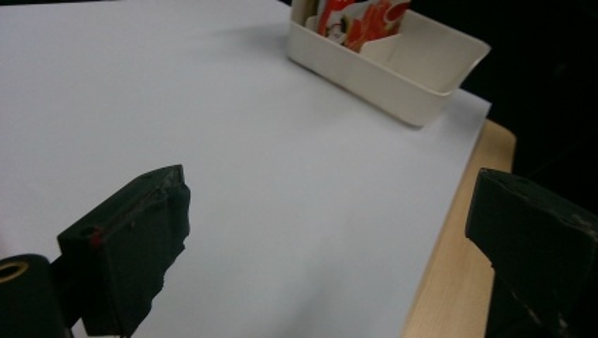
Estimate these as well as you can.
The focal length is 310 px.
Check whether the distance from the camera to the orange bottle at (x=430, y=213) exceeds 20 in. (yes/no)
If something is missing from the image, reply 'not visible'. not visible
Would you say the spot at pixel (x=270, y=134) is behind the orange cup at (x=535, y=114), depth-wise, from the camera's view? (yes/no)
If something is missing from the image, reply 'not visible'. not visible
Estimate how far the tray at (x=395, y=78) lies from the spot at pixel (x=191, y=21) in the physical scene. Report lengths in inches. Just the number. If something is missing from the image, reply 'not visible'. 11.8
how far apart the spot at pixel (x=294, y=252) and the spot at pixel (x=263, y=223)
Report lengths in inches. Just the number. 1.2
